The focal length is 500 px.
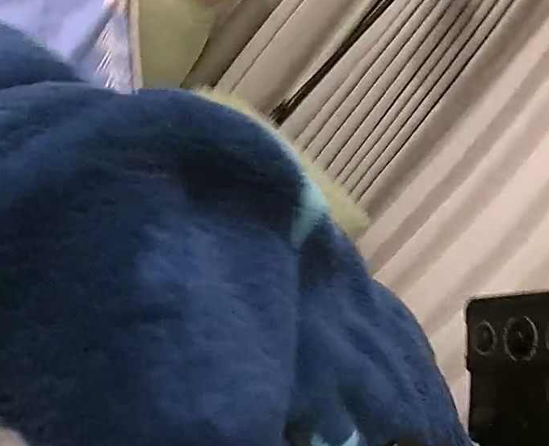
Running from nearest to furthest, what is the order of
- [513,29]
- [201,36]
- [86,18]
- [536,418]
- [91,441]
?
[91,441] → [536,418] → [86,18] → [513,29] → [201,36]

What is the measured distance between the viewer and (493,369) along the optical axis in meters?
0.24

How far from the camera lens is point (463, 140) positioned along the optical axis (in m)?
1.19

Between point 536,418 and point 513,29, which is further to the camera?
point 513,29

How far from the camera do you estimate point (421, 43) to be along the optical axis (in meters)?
1.20

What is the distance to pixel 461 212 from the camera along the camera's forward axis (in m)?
1.19

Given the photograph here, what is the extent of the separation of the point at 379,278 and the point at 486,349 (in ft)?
3.36

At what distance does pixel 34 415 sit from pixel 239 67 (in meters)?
1.47

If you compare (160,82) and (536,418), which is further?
(160,82)

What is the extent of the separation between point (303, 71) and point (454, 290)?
0.71 meters

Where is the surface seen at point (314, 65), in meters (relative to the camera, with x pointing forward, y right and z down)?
(1.369, 0.132, -0.446)

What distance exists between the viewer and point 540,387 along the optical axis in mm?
209

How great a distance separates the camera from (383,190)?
1.25 m

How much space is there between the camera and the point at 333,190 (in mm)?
1126

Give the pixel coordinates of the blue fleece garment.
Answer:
(122, 305)

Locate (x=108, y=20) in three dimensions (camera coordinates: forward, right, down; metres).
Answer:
(0.947, -0.316, -0.437)

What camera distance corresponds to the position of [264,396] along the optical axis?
88mm
